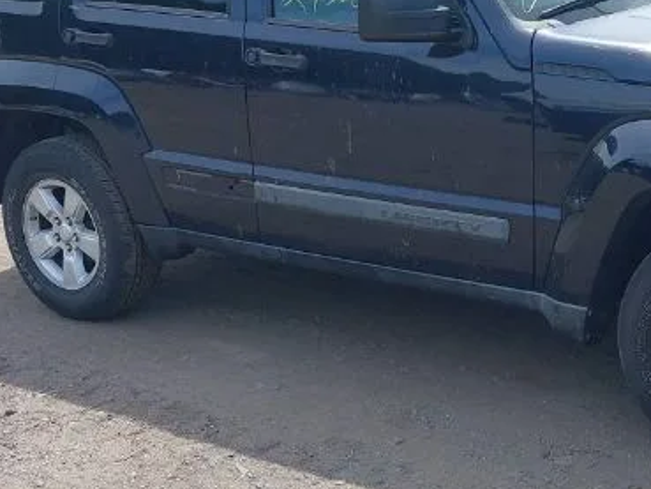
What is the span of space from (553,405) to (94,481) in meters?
1.65

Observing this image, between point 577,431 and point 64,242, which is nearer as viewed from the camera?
point 577,431

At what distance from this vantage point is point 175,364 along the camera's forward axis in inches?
225

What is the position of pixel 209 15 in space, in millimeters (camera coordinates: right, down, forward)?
(-464, -920, 5436)

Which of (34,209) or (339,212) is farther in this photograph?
(34,209)

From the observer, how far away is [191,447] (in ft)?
16.1

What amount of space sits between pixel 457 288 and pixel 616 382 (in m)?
0.74

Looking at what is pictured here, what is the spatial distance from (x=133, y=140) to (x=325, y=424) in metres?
1.59

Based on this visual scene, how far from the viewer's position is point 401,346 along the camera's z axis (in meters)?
5.66

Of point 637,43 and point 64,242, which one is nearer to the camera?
point 637,43

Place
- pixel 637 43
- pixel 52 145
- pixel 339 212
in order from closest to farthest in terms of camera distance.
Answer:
pixel 637 43 < pixel 339 212 < pixel 52 145

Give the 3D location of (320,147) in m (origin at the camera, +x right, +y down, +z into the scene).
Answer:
(-0.02, -0.37, 5.18)

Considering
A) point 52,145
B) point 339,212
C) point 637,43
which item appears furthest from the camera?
point 52,145

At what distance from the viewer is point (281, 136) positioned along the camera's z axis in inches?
208

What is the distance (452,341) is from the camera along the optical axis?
5660mm

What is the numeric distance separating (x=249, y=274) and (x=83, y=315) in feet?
2.96

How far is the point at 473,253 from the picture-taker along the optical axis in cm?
485

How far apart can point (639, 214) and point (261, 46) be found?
1.66 metres

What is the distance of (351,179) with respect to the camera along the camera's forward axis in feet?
16.8

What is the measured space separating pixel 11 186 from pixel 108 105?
0.79m

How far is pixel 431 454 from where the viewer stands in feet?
15.3

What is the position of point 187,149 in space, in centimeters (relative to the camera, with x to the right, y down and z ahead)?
(-56, -40, 564)

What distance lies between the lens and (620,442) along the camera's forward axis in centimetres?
462
